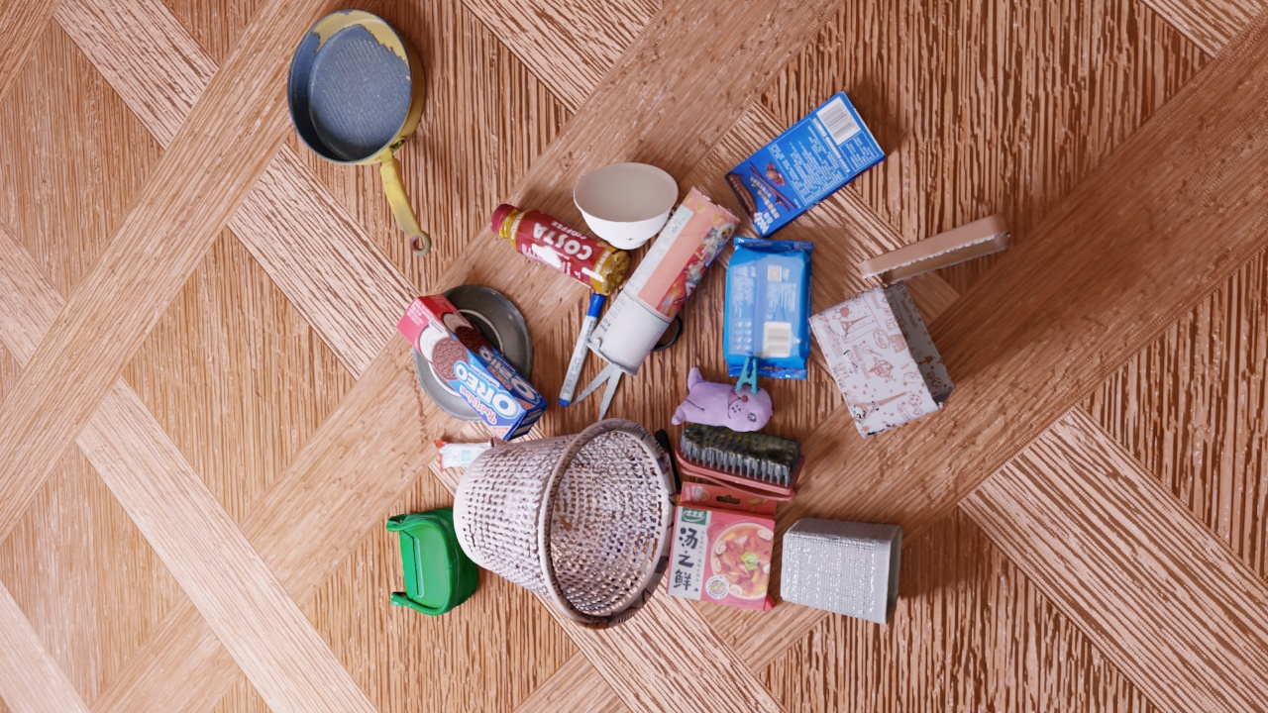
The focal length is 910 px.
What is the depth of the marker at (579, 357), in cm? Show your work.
Edge pixels: (599, 294), (563, 406)
Physical span across the view: about 14.5 cm
Apparent span = sqrt((599 - 563)^2 + (406 - 294)^2) = 118 px
Depth = focal length * physical span / apparent span = 910 * 14.5 / 118 = 111.8 cm
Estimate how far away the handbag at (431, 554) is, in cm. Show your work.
Edge pixels: (433, 509), (433, 615)
Physical span across the view: about 13.9 cm
Apparent span = 615 - 509 = 106 px
Depth = focal length * physical span / apparent span = 910 * 13.9 / 106 = 119.3 cm
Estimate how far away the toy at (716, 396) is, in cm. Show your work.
Edge pixels: (687, 384), (772, 412)
Physical span across the view: about 10.2 cm
Apparent span = sqrt((772 - 687)^2 + (412 - 384)^2) = 89 px
Depth = focal length * physical span / apparent span = 910 * 10.2 / 89 = 104.3 cm
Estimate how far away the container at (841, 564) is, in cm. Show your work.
Edge pixels: (781, 570), (899, 570)
Physical span across the view: about 12.8 cm
Apparent span = 899 - 781 = 118 px
Depth = focal length * physical span / apparent span = 910 * 12.8 / 118 = 98.7 cm
